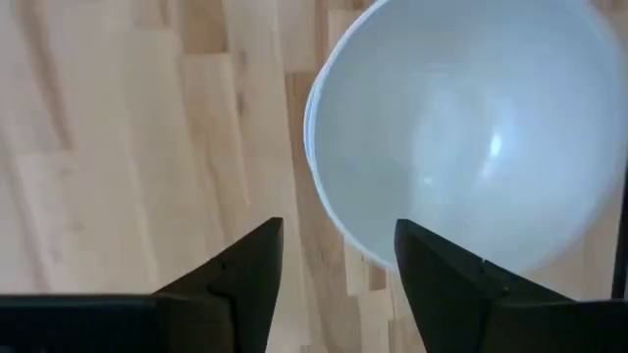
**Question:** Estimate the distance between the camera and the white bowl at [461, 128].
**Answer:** 23.6 centimetres

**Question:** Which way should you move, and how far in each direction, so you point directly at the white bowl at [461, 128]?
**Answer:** right: 9.8 centimetres / up: 1.0 centimetres

